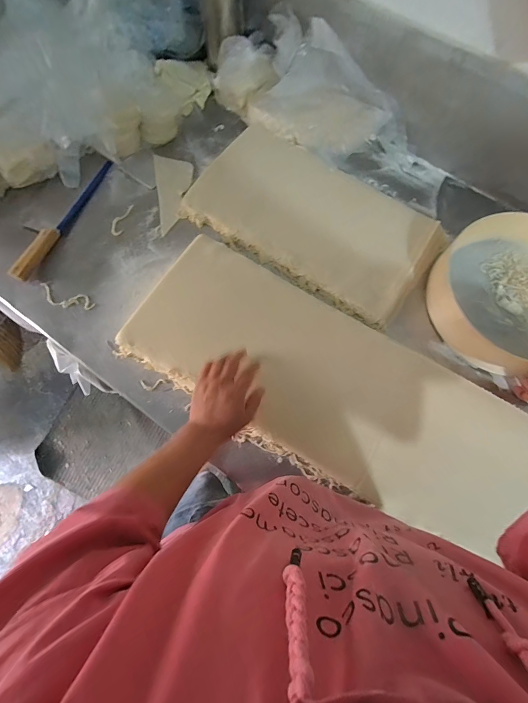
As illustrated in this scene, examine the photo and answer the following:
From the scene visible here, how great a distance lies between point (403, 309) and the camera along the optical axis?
1.979ft

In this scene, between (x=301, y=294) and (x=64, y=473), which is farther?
(x=64, y=473)

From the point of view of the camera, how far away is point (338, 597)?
0.737 ft

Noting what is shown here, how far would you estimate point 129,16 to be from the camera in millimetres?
685

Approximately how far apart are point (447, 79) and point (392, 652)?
32.44 inches

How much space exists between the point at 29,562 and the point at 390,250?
66.5 centimetres

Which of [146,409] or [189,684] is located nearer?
[189,684]

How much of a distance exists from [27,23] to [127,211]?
387 millimetres

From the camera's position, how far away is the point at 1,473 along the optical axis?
118.8 cm

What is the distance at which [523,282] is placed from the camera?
24.12 inches

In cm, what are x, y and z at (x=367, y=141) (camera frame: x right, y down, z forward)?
(22.7, -46.2, 71.2)

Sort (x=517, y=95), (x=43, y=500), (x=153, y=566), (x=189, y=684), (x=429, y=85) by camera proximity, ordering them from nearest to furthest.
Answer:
(x=189, y=684), (x=153, y=566), (x=517, y=95), (x=429, y=85), (x=43, y=500)

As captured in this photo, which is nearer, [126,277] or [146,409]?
[146,409]

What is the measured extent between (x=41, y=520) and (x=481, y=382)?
1.433 meters

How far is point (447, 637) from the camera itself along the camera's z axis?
0.192 meters

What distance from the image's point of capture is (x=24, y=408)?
4.151 ft

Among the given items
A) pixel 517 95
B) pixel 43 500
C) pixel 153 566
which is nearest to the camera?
pixel 153 566

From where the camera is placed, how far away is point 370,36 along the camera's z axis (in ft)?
1.944

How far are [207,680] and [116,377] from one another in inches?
19.61

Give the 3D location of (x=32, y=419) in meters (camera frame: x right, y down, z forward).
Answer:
(-0.902, 0.265, 1.261)

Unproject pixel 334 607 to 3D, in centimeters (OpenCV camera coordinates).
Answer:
(4.7, 17.1, 21.5)

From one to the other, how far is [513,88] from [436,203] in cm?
19.7

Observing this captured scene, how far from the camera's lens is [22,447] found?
122.5 cm
